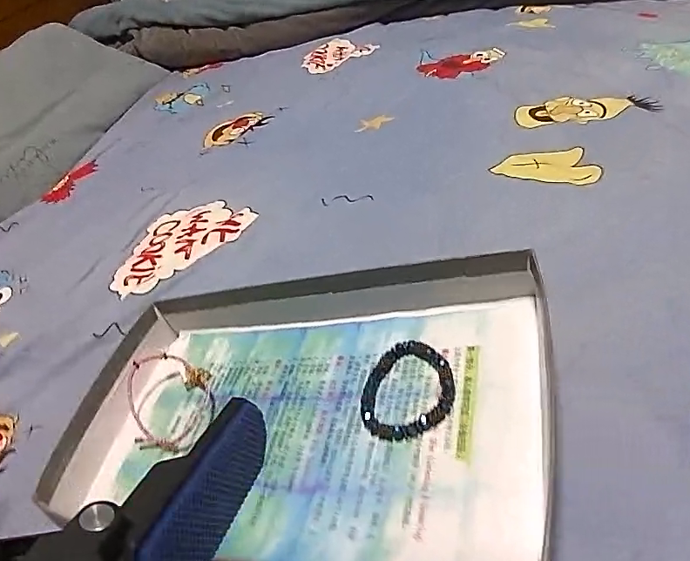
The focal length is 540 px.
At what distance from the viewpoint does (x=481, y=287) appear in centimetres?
31.6

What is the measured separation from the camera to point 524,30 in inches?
32.32

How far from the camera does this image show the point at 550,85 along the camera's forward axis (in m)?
0.591

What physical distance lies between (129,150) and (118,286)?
42.1 centimetres

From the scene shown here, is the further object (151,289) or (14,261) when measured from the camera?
(14,261)

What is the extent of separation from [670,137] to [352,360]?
0.356 metres

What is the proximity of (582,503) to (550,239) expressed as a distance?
206mm

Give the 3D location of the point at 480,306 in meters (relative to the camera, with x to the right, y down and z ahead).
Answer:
(0.082, 0.016, 0.320)

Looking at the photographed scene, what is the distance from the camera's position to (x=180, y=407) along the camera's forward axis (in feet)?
1.149

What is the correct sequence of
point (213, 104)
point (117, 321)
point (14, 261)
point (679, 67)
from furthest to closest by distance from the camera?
point (213, 104) > point (14, 261) > point (679, 67) > point (117, 321)

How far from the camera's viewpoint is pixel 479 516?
216 mm

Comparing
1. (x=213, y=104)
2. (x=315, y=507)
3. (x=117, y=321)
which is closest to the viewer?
(x=315, y=507)

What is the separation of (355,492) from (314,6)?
1.118m

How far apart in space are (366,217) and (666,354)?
0.281 m

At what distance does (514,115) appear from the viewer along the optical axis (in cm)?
54.8

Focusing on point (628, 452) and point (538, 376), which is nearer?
point (628, 452)

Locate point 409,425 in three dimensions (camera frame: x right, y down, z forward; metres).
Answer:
(0.031, 0.076, 0.272)

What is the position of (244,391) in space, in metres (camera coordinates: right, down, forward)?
(-0.067, 0.071, 0.339)

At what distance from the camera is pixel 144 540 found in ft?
0.237

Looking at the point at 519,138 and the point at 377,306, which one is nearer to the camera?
the point at 377,306

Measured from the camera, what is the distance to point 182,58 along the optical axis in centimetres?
122.8

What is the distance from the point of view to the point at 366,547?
0.226 m

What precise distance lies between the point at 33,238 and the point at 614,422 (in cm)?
73.2
